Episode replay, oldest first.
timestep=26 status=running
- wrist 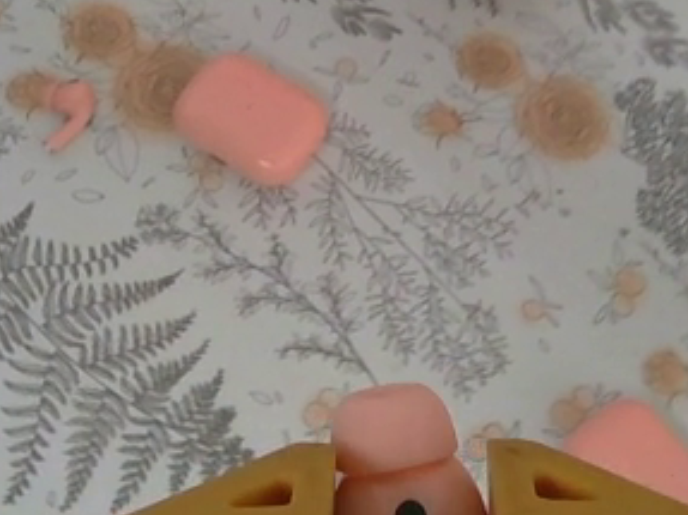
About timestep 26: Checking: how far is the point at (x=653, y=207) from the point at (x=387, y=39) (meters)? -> Close to 0.138 meters.
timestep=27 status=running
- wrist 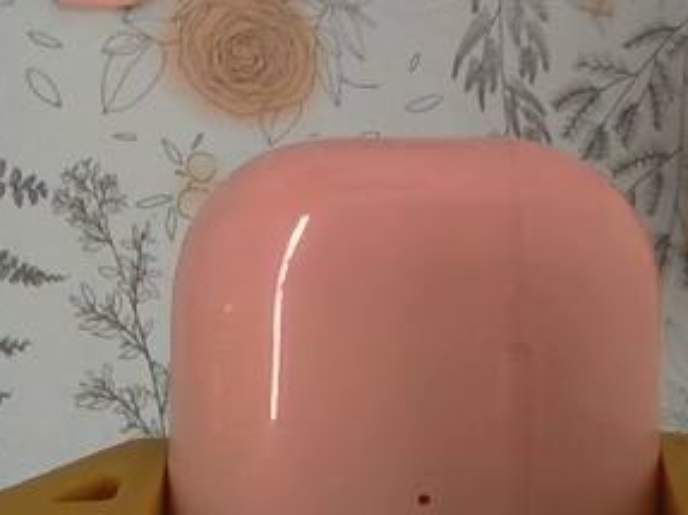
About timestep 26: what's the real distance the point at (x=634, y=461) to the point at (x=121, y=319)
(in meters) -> approx 0.199 meters
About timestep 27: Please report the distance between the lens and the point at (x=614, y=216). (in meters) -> 0.085 meters.
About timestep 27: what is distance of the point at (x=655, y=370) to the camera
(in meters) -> 0.086 meters, roughly.
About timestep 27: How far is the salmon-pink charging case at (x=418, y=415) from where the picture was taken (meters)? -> I'd say 0.080 meters.
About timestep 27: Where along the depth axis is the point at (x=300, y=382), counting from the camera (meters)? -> Approximately 0.080 meters.
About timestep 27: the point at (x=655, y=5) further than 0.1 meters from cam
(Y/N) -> Y
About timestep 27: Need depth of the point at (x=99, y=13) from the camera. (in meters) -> Roughly 0.261 meters.
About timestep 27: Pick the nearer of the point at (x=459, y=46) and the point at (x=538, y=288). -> The point at (x=538, y=288), I think.
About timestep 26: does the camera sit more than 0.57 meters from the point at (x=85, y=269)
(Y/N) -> N
